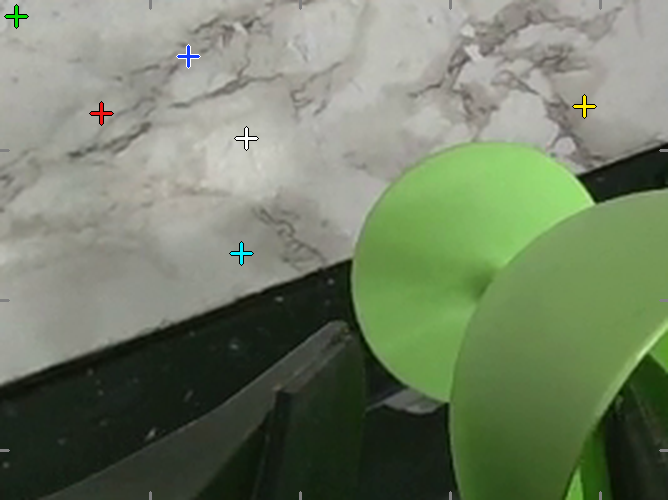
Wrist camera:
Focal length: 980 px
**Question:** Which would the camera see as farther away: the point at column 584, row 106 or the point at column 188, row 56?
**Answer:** the point at column 584, row 106

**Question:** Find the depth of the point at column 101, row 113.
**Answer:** roughly 343 mm

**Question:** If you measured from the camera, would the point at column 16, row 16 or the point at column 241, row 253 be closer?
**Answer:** the point at column 16, row 16

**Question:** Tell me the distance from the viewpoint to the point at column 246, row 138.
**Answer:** roughly 378 mm

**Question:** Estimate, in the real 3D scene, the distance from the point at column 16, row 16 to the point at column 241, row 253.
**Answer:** roughly 115 mm

